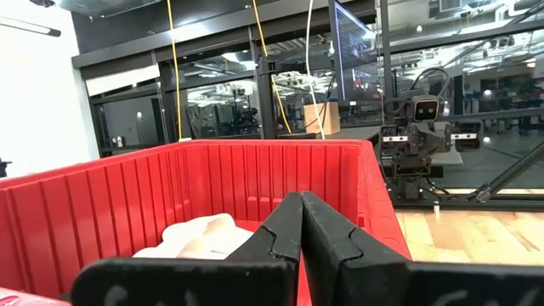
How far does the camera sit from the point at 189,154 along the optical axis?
0.680 m

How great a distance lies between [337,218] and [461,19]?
15.994 feet

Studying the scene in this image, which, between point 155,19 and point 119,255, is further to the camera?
point 155,19

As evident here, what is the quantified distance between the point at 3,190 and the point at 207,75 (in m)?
4.730

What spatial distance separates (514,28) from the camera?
345.0 centimetres

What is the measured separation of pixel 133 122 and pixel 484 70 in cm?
569.6

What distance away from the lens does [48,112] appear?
425.8 cm

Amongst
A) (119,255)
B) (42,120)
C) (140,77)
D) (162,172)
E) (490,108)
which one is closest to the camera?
(119,255)

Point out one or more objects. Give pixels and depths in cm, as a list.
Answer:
- pale pink slides (200,234): 48.3 cm
- bin (127,204): 50.1 cm

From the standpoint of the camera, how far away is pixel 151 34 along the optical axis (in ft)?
15.716

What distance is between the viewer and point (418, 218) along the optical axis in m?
0.651

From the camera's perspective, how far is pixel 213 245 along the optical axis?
1.600 feet

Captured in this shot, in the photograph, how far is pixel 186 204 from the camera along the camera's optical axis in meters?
0.671

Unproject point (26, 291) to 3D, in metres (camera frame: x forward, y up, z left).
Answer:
(0.350, -0.173, 0.318)

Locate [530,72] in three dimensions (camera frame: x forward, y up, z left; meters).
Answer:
(3.474, 1.065, -3.264)

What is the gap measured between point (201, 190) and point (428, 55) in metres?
4.127

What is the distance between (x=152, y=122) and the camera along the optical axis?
200.51 inches

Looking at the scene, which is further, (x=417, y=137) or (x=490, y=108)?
(x=490, y=108)
